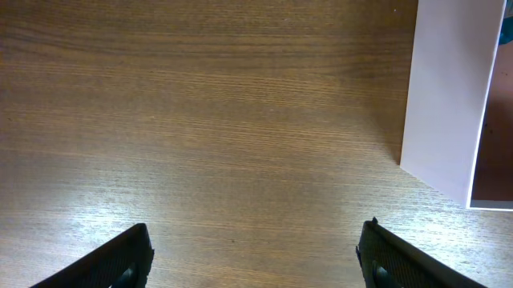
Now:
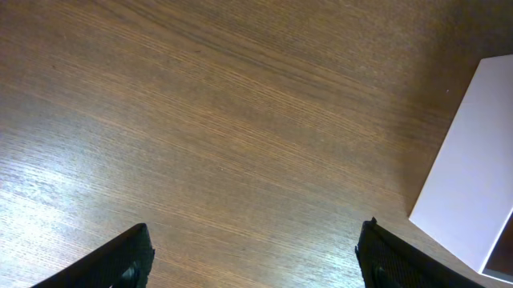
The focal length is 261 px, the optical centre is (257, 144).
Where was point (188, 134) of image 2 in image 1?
[141, 144]
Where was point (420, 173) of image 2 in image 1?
[395, 112]
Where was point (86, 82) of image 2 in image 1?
[40, 123]
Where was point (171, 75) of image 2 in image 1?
[106, 93]
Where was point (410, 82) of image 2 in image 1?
[347, 15]
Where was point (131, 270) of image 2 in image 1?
on the gripper
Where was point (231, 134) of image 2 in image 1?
[179, 132]
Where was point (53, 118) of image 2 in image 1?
[25, 165]
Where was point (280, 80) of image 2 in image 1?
[206, 63]
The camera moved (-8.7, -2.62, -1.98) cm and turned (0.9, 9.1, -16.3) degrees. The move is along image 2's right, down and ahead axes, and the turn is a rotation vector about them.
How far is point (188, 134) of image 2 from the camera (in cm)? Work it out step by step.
Match in image 1: (141, 144)
Lens distortion: small
Corrected for the turn = (141, 144) rotated by (-0.9, -9.1, 16.3) degrees = (92, 107)
Parallax in x = 92 - 188 = -96 px
Pixels from centre = 92 - 257 = -165 px
Depth = (focal length * move right - pixels from centre * move ahead) / parallax = (261 * (-8.7) - (-165) * (-1.98)) / (-96) = (-2270.7 - 326.7) / (-96) = -2597.4 / (-96) = 27.1 cm
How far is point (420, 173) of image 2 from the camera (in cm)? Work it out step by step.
Match in image 1: (395, 112)
Lens distortion: small
Corrected for the turn = (395, 112) rotated by (-0.9, -9.1, 16.3) degrees = (349, 150)
Parallax in x = 349 - 420 = -71 px
Pixels from centre = 349 - 257 = 92 px
Depth = (focal length * move right - pixels from centre * move ahead) / parallax = (261 * (-8.7) - 92 * (-1.98)) / (-71) = (-2270.7 - (-182.16)) / (-71) = -2088.54 / (-71) = 29.4 cm
